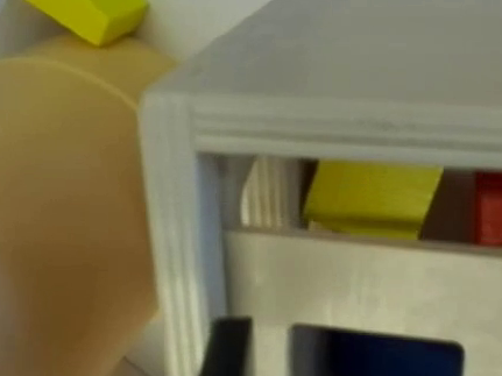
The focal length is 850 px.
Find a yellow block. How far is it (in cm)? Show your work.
Location: (367, 198)
Opposite edges: (307, 194), (432, 204)
Span in the image = sqrt((432 - 307)**2 + (204 - 194)**2) = 125 px
True span ~ 3.1 cm
Depth = focal length * true span / span in the image = 850 * 3.1 / 125 = 21.1 cm
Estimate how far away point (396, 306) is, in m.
0.16
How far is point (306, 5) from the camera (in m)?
0.21
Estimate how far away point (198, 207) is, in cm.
15.5
